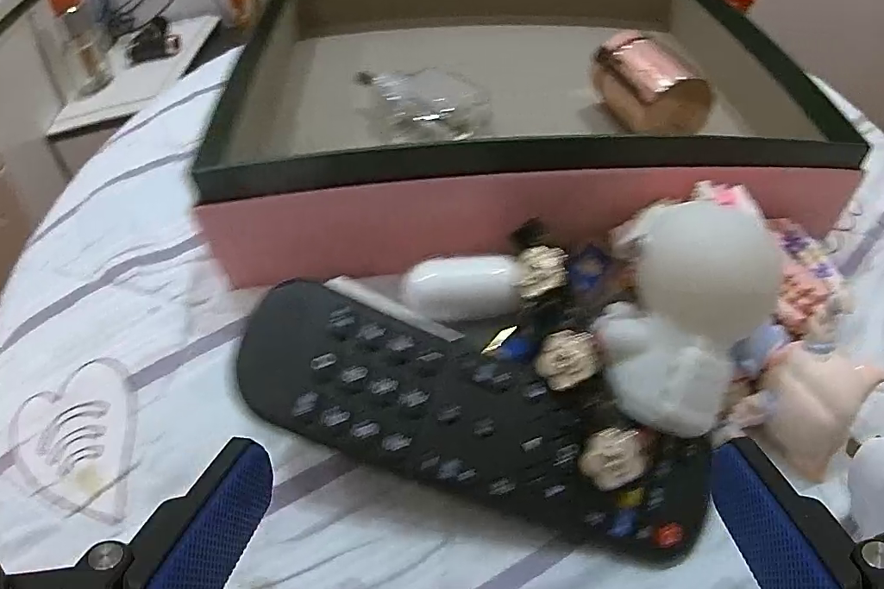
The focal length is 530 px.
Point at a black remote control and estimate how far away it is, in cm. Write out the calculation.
Location: (415, 404)
Endpoints: (448, 491), (501, 358)
Apparent span = √((501 - 448)² + (491 - 358)²) = 143 px
Physical span ≈ 4.0 cm
Distance from the camera = focal length · physical span / apparent span = 530 · 4.0 / 143 = 14.8 cm
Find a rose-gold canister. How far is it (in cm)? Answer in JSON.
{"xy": [640, 81], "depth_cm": 23.4}
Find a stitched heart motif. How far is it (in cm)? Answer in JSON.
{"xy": [70, 435], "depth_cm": 14.8}
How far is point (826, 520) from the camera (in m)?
0.072
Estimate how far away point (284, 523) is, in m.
0.142
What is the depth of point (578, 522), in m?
0.137
